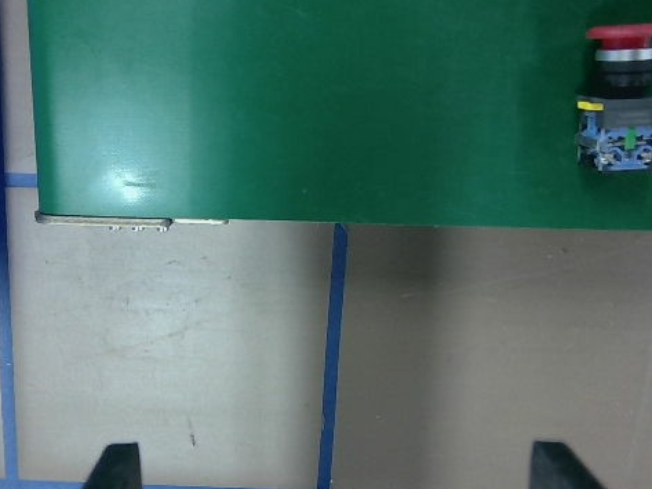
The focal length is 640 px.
Give me the range from the camera to the spot at pixel 274,61. I need it in centimeters. Leave out the unit.
Answer:
35.7
what is distance of the spot at pixel 75,389 to the camera
I need it in centimeters. Leave out the unit.
Answer:
47.1
Depth to the spot at pixel 553,342, please. I need it in centimeters. Leave out the unit.
Answer:
48.5
How far does the camera sit from the spot at pixel 444,214? I need it in centimeters. Leave out the unit.
Answer:
38.3
How far apart are the spot at pixel 553,342 and the spot at pixel 274,61 in real space, point to point? I need it in centimeters. Leave out the unit.
Answer:
29.3
